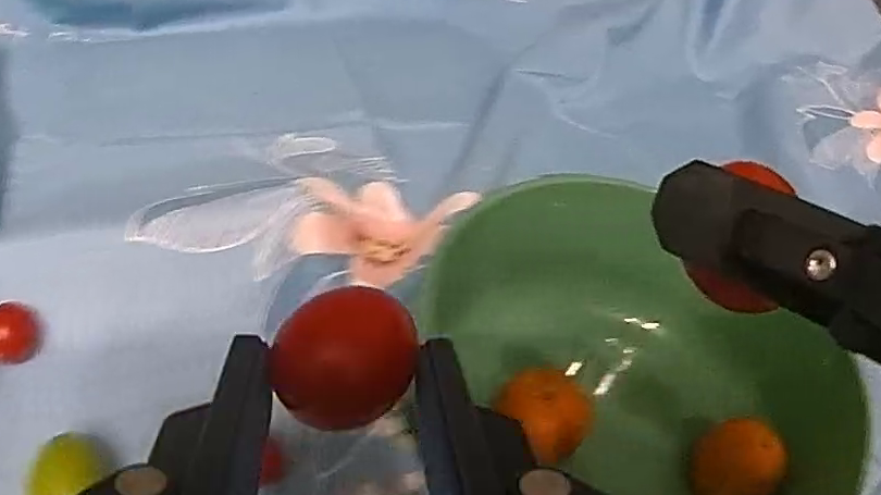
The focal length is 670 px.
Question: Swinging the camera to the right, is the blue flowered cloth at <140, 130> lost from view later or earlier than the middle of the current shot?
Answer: Earlier.

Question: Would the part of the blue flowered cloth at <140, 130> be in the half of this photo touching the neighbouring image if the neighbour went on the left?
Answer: Yes.

